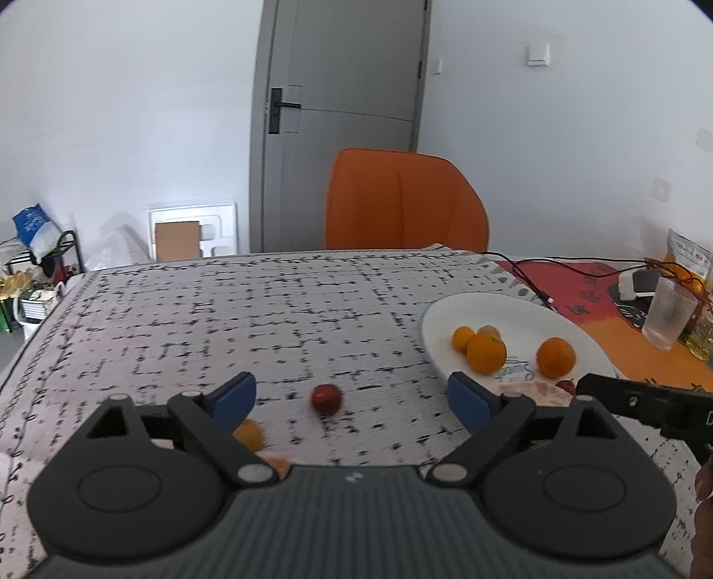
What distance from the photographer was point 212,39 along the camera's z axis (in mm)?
1107

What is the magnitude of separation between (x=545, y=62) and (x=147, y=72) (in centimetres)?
168.6

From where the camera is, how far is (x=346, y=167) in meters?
0.72

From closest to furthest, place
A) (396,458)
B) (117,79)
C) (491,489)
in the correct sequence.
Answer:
(491,489)
(396,458)
(117,79)

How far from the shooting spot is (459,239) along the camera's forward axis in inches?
33.27

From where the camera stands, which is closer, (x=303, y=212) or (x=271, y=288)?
(x=271, y=288)

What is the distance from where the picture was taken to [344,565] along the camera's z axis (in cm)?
3.7

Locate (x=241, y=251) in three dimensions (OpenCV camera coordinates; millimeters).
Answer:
(-591, -244, 1677)

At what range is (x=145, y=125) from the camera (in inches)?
47.63

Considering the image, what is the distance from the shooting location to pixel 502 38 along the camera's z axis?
0.91 m

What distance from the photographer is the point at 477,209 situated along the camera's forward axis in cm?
83.8

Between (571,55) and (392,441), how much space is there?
118.4cm

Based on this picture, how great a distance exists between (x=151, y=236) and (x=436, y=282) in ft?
5.05

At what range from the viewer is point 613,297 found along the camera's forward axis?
1.692 ft

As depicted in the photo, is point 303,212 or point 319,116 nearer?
point 319,116

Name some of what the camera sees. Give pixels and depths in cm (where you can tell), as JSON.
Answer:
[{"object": "cloth", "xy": [223, 321], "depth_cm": 32.9}, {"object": "orange chair", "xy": [401, 201], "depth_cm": 82.8}, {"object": "cup", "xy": [669, 319]}, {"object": "small yellow-orange fruit", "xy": [250, 434], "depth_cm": 19.4}, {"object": "orange scrap", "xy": [279, 463]}, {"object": "small red fruit", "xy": [326, 399], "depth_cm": 23.0}]

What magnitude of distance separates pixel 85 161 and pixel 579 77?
2.12 meters

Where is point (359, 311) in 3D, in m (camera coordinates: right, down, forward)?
(0.007, 0.015, 0.369)
